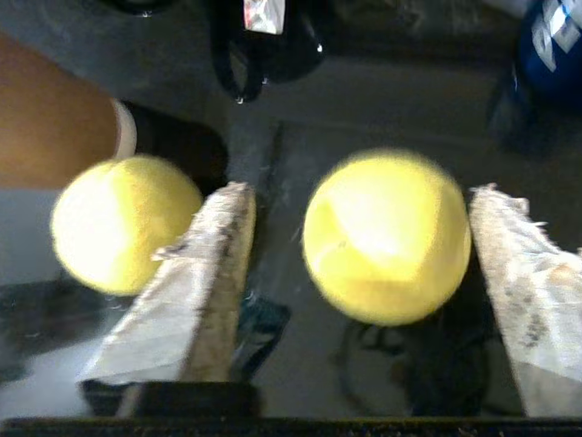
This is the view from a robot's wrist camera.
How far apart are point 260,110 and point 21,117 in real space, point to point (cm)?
around 11.2cm
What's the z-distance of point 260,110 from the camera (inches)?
around 9.0in
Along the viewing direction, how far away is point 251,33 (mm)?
around 235mm
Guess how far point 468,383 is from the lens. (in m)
around 0.176m
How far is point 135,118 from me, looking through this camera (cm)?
around 25.9cm
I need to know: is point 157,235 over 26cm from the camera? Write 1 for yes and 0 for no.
0
